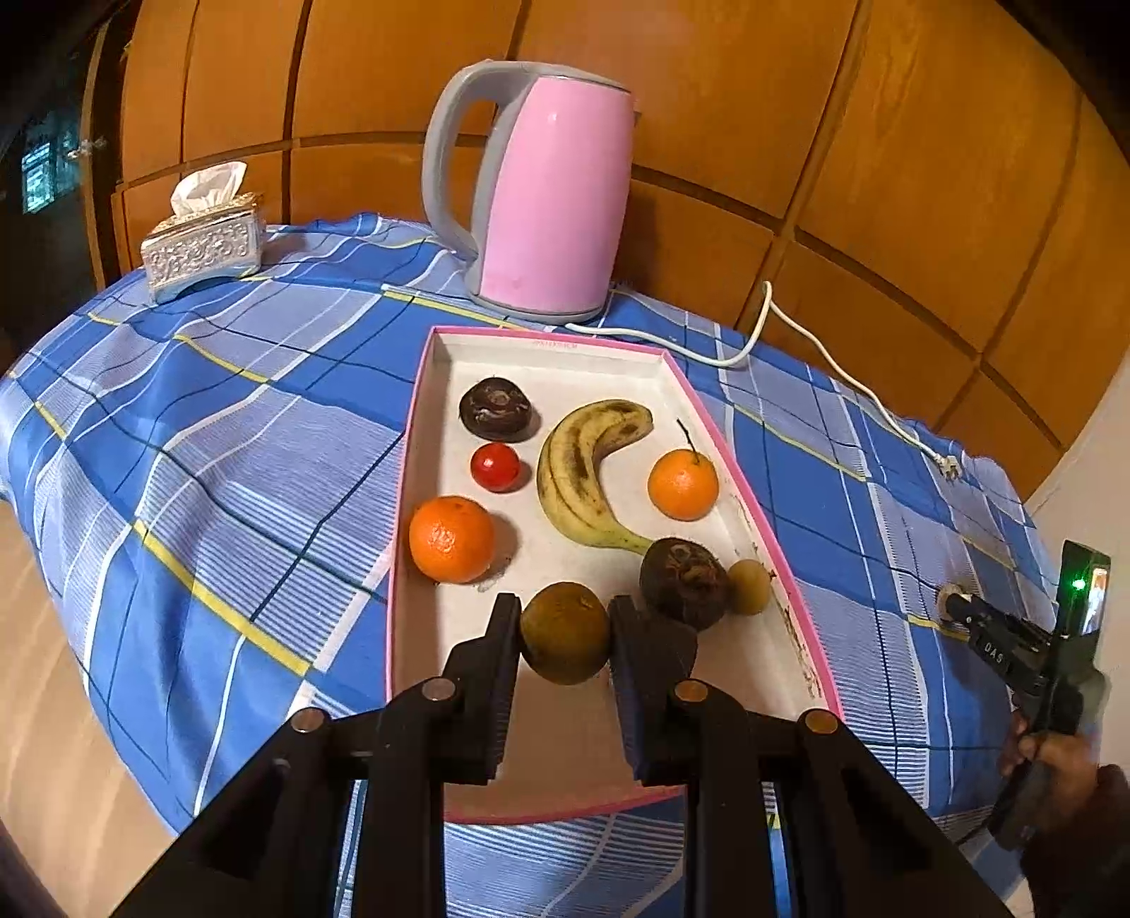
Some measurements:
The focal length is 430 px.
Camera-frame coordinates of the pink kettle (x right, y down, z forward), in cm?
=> (-0.5, -25.4, 27.9)
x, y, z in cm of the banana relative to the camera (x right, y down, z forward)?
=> (0.5, 0.0, 21.4)
